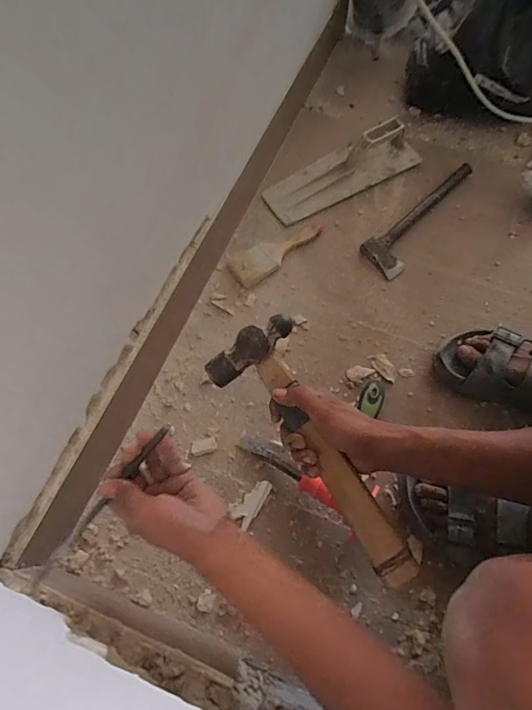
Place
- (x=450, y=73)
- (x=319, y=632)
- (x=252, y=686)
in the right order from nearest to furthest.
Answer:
(x=319, y=632)
(x=252, y=686)
(x=450, y=73)

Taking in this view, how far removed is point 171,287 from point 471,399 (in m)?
0.464

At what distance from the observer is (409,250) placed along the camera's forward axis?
0.717m

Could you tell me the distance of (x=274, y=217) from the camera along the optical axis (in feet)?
2.451

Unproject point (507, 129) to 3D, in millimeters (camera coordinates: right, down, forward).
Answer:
(467, -436, 798)

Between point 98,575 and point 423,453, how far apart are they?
1.384ft

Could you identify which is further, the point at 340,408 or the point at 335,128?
the point at 335,128

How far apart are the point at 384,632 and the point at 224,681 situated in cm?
20.4

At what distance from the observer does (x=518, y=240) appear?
72.1 cm

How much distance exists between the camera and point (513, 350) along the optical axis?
58.2 cm

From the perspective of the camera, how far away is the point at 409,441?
41.0 centimetres

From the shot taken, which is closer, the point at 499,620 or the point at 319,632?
the point at 499,620

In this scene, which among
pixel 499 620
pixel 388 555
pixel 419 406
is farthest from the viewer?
pixel 419 406

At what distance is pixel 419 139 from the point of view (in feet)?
2.691

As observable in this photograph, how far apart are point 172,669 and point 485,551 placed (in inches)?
14.42

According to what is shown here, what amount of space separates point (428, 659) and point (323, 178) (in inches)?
29.15

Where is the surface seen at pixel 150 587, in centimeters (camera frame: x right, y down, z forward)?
(-14.5, 29.1, 51.6)

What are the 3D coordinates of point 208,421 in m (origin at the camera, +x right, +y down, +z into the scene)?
(-0.084, 0.097, 0.604)

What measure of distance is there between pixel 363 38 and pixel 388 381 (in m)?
0.884

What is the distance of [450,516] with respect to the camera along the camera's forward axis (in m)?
0.505

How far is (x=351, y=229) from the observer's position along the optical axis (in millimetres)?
743

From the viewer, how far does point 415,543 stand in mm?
529

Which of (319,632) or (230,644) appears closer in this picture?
(319,632)
